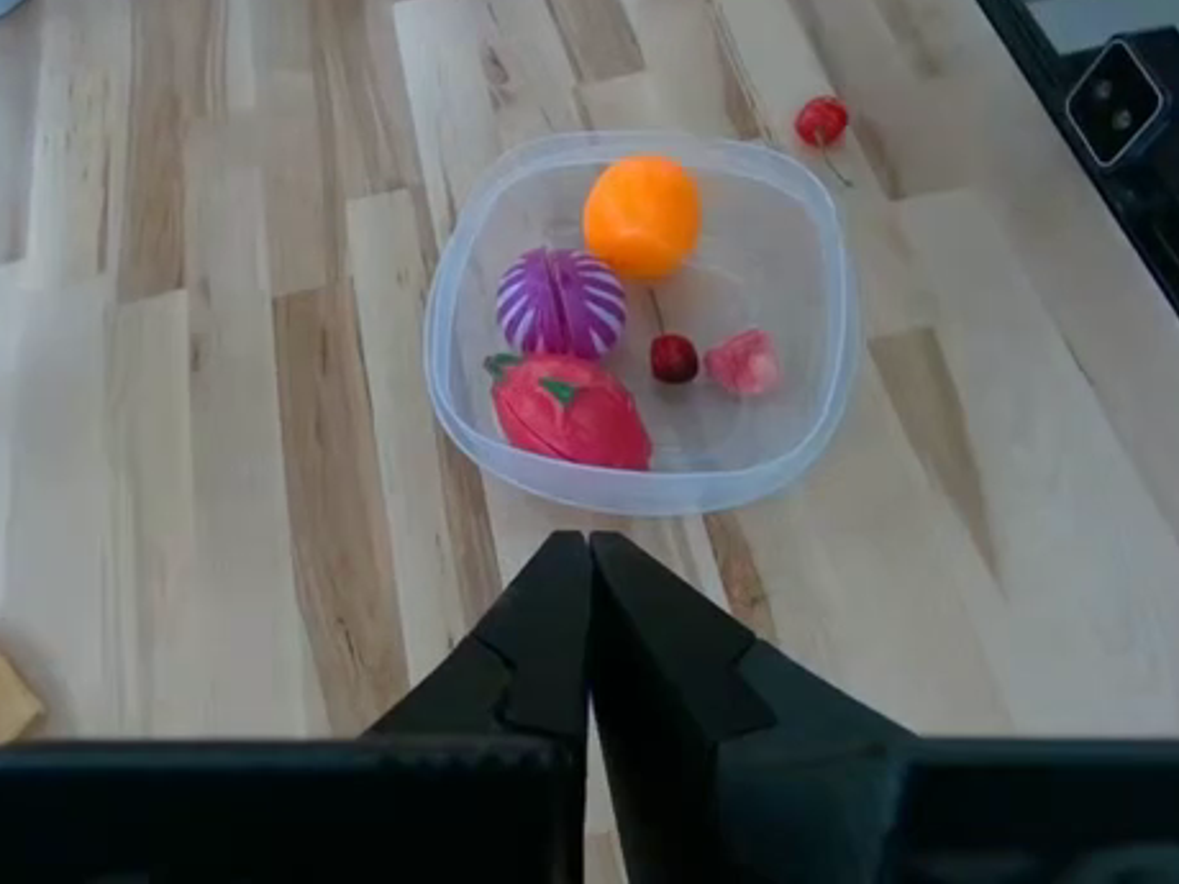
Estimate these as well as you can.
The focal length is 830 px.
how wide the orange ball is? 52 mm
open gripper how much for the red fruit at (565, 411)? 40 mm
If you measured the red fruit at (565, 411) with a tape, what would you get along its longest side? 59 mm
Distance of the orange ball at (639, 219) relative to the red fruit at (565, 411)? 96 mm
